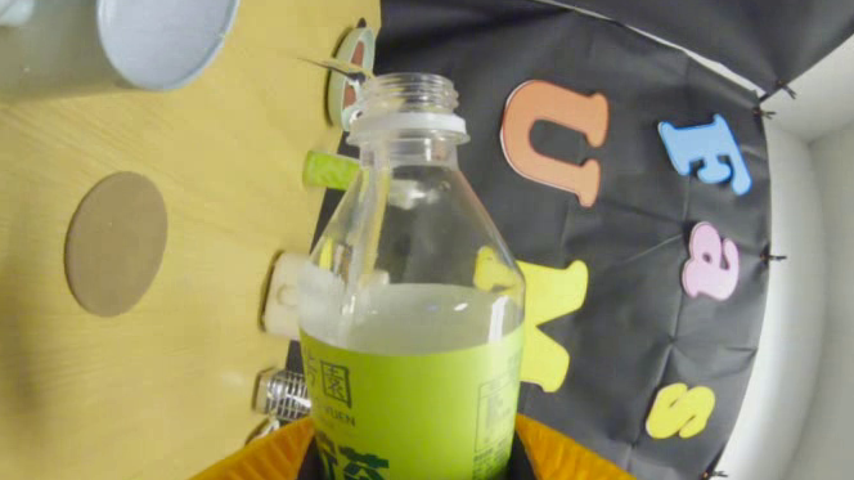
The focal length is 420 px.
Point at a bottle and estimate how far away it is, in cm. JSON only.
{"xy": [413, 283], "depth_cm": 9.1}
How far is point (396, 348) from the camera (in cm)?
8.7
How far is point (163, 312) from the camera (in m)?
0.36
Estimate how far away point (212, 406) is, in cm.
49.9
